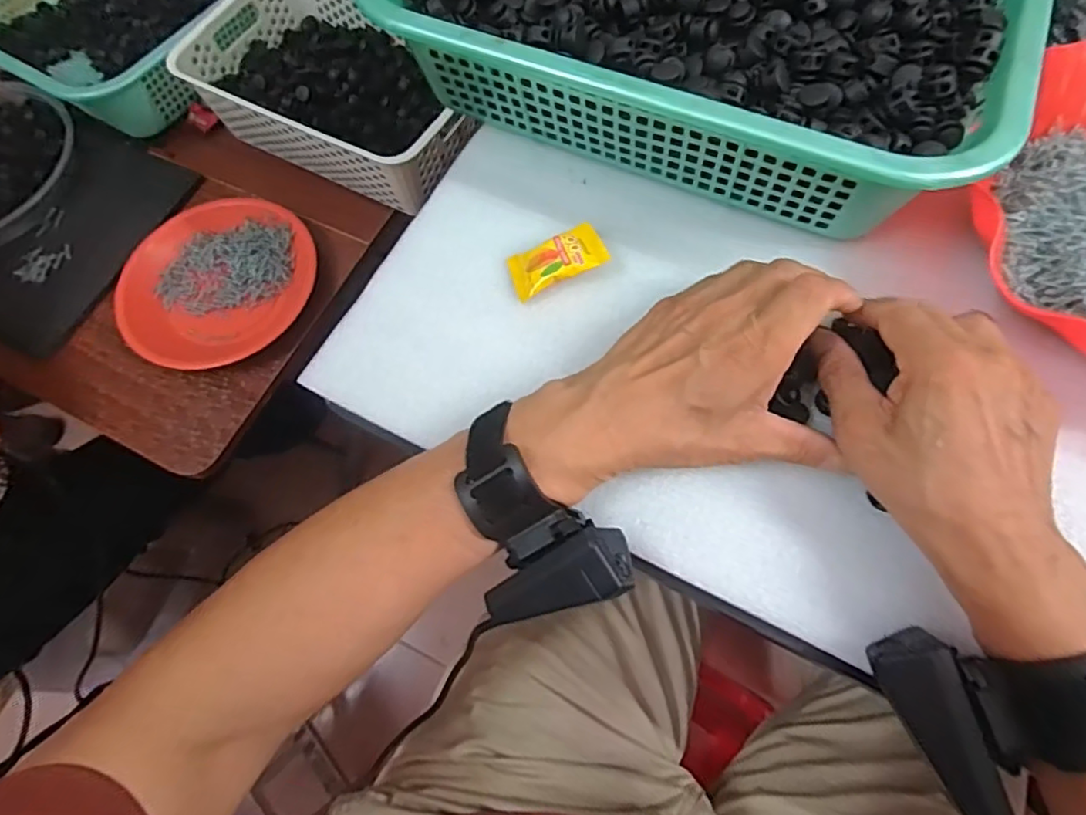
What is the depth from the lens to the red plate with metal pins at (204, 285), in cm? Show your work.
Opposite edges: (116, 285), (314, 285)
True size across the line of sight ≈ 20.8 cm
Apparent size = 314 - 116 = 198 px
Focal length ≈ 620 px
Distance = focal length · true size / apparent size = 620 · 20.8 / 198 = 65.1 cm
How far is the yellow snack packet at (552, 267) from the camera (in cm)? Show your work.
Opposite edges: (511, 283), (601, 240)
True size across the line of sight ≈ 6.2 cm
Apparent size = √((601 - 511)² + (283 - 240)²) = 100 px
Distance = focal length · true size / apparent size = 620 · 6.2 / 100 = 38.4 cm
